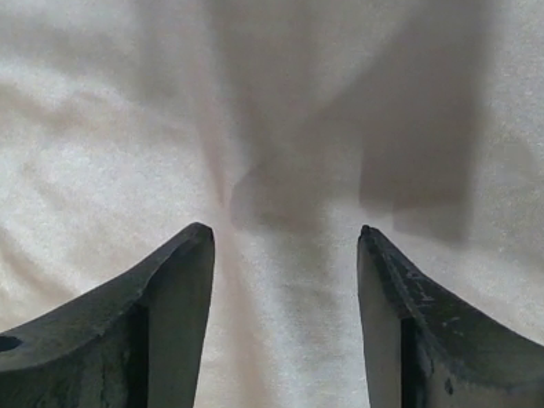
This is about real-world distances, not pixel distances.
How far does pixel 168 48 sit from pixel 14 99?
0.063 m

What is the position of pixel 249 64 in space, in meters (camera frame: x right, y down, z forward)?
(-0.005, -0.036, 0.153)

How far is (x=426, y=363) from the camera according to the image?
72 millimetres

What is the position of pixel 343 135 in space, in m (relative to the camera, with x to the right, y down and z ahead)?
(0.019, -0.018, 0.152)

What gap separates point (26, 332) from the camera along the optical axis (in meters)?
0.086

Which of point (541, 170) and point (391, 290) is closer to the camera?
point (391, 290)

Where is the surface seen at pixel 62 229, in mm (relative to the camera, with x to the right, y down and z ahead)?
(-72, 8, 211)

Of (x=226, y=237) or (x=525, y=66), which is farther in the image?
(x=226, y=237)

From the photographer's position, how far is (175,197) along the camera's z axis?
0.185 meters

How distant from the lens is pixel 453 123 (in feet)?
0.457

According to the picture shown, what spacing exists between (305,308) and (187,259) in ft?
0.221

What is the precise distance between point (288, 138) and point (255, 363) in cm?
8.5

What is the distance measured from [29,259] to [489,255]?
0.164 m

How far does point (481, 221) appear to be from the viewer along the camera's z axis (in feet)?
0.485

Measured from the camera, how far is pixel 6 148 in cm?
20.4

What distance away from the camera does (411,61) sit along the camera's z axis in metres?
0.136

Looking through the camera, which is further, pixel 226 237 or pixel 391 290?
pixel 226 237

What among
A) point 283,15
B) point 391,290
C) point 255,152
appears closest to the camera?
point 391,290

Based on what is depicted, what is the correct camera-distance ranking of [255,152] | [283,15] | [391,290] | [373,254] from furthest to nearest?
[255,152], [283,15], [373,254], [391,290]

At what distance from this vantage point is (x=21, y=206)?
21.4cm

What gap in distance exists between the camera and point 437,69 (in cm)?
13.5

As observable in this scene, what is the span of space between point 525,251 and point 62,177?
144 mm

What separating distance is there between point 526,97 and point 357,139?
4.2 centimetres
